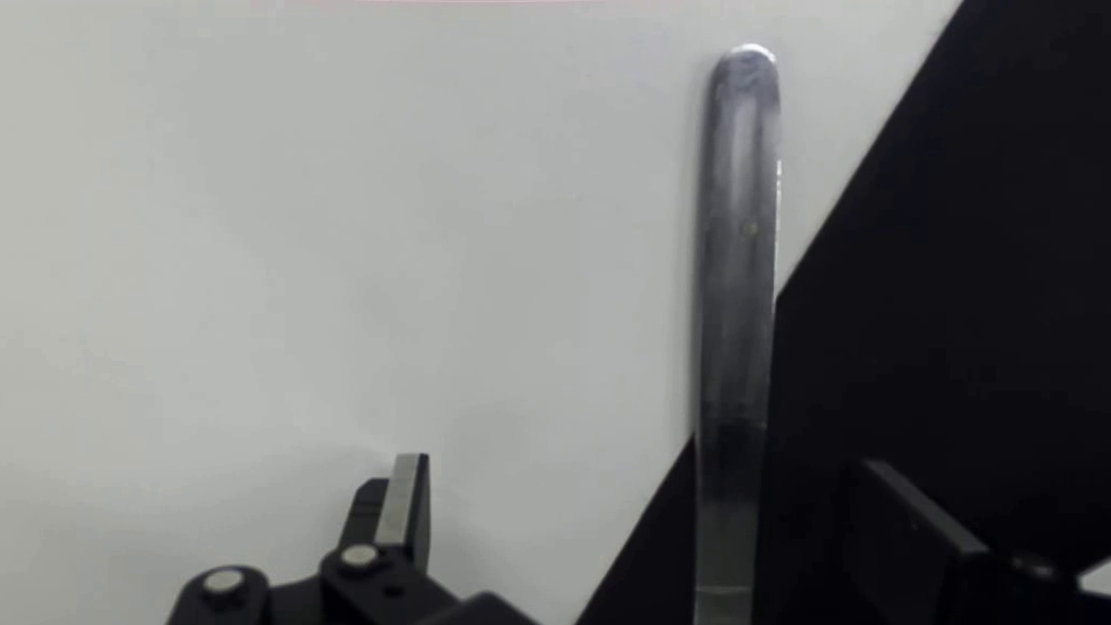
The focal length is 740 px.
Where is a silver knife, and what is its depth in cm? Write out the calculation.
Location: (735, 325)
Endpoints: (691, 345), (771, 348)
Size in pixels = √((771 - 691)² + (348 - 345)²) = 80 px
Actual size ≈ 1.7 cm
Distance from the camera = focal length · actual size / size in pixels = 740 · 1.7 / 80 = 15.7 cm
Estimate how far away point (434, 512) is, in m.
0.166
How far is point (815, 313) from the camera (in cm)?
15.7
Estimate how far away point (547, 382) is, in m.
0.160
